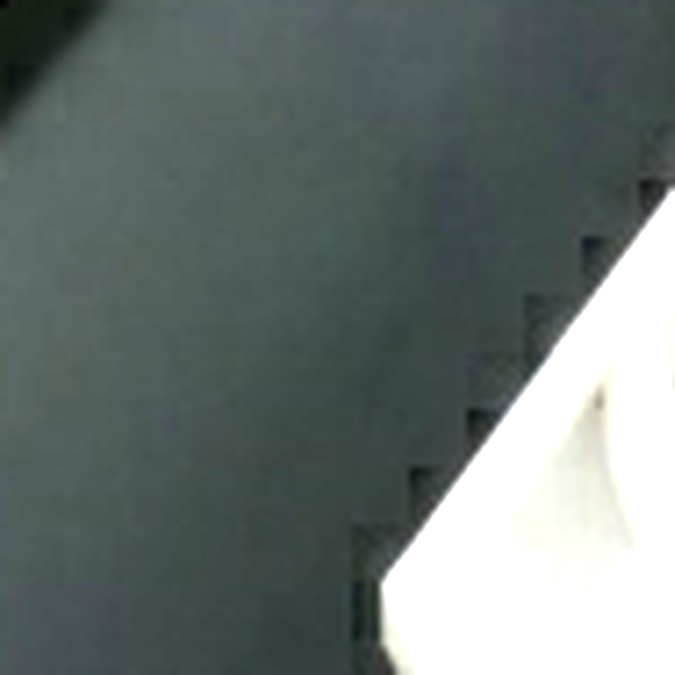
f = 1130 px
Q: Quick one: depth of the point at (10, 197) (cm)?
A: 20.3
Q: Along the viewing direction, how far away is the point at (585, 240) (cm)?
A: 19.6
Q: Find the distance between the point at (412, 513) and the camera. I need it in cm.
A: 18.9
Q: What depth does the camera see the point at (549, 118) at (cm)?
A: 20.0
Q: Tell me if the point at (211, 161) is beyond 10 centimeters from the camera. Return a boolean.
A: True
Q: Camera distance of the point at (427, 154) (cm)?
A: 20.0
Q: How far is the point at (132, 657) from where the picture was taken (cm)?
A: 18.8
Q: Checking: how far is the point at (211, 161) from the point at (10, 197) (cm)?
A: 3.6
